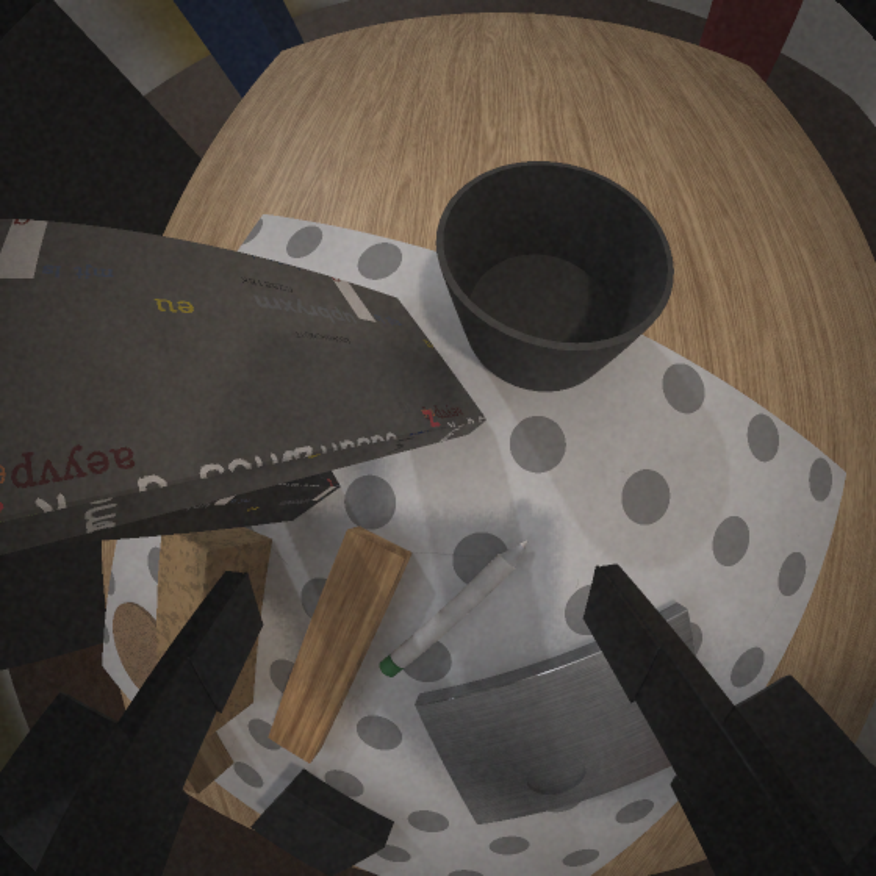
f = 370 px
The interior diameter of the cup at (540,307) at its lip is 3 inches.
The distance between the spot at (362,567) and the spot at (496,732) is 4 inches.
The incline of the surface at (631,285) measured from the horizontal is 86 degrees.
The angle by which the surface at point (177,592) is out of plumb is 90 degrees.
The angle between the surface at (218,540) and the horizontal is 90 degrees.
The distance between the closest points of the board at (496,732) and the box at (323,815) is 2 inches.
